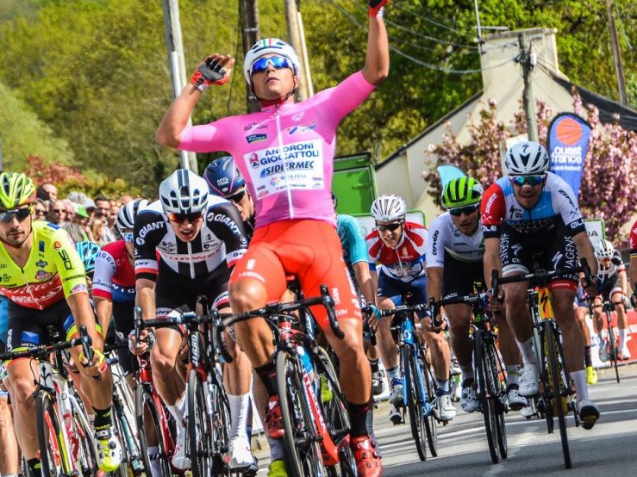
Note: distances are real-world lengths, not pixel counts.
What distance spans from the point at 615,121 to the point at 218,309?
6493 cm

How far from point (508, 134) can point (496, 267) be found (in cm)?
5936

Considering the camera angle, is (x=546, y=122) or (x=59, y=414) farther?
(x=546, y=122)

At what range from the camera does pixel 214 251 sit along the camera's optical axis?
12410 millimetres

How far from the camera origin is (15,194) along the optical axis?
11050mm

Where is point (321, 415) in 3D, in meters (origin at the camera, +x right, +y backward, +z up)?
(0.01, -9.67, -0.96)

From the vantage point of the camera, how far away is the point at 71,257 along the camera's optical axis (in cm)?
1151

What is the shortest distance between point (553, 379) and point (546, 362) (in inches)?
6.7

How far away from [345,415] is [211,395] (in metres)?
1.20

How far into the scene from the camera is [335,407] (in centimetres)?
996

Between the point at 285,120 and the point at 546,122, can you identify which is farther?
the point at 546,122

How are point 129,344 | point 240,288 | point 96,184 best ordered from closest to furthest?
point 240,288
point 129,344
point 96,184

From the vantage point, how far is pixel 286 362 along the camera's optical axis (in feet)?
31.1

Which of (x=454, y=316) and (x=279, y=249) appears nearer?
(x=279, y=249)

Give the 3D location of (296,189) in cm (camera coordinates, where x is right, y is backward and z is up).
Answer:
(-13, -1009, 28)

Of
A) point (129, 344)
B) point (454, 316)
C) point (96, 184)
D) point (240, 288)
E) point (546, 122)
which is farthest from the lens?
point (546, 122)

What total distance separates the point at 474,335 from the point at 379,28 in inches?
164

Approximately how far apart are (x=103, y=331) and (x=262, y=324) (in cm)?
363

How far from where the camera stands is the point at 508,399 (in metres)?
13.4

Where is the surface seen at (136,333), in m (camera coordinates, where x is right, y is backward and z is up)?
(-1.15, -11.25, -0.60)

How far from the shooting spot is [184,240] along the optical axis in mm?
12023

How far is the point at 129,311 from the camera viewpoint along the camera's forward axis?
1449cm

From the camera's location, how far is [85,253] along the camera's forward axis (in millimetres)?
16007
